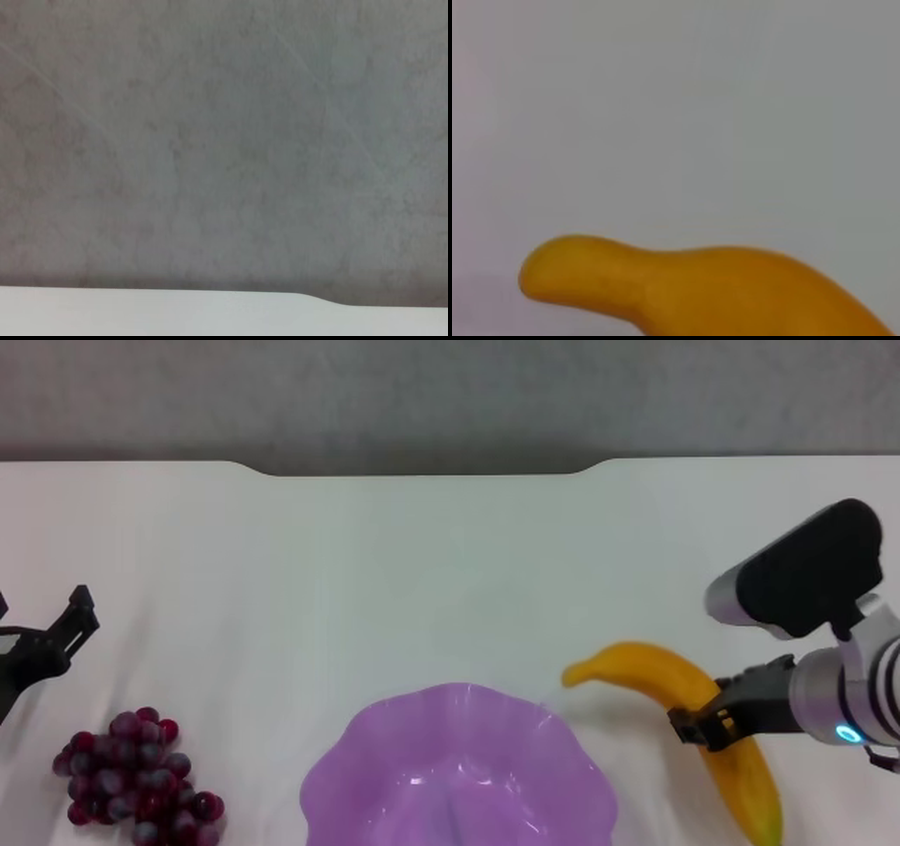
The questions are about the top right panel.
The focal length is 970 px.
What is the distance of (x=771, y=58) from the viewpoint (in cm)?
32.9

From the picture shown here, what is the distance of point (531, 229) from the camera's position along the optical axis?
27.8 cm

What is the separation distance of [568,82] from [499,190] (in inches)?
1.81

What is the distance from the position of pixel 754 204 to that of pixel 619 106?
0.054m

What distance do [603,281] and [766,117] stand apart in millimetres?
124

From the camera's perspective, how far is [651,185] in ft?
0.957

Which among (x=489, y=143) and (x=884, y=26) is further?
(x=884, y=26)

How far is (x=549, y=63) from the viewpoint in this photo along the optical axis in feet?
1.029

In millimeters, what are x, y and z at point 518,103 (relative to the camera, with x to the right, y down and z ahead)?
(-49, -20, 303)

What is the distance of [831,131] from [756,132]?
2.5cm

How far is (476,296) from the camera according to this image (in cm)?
26.3

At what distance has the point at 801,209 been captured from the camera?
0.293 meters

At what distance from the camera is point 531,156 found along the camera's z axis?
29.2cm

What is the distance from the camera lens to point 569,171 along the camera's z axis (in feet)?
0.954

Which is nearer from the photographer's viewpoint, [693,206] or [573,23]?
[693,206]

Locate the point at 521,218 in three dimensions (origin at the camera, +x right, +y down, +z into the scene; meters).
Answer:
(-0.044, 0.014, 0.279)

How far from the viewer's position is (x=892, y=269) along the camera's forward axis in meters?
0.284

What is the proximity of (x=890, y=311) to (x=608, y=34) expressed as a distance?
0.129 metres

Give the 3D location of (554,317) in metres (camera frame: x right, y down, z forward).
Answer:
(-0.033, 0.040, 0.263)

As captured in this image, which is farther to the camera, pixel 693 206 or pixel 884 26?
pixel 884 26

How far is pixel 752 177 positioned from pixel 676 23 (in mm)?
67
